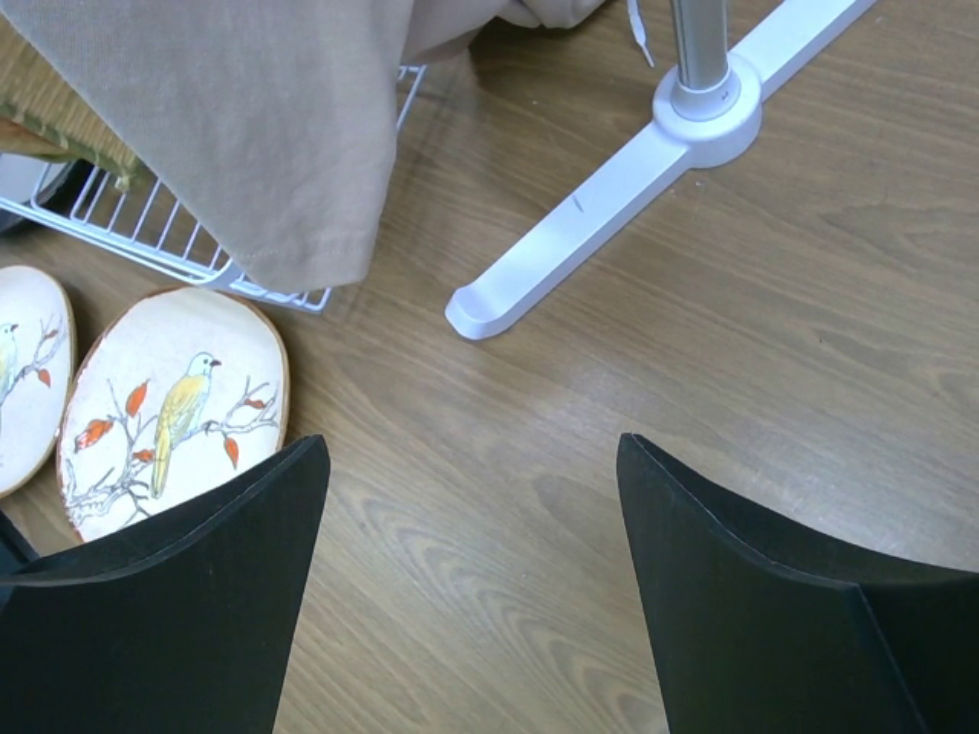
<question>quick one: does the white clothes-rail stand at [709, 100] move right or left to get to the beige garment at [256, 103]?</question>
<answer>left</answer>
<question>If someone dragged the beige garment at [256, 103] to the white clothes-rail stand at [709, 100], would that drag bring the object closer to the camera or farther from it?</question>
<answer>farther</answer>
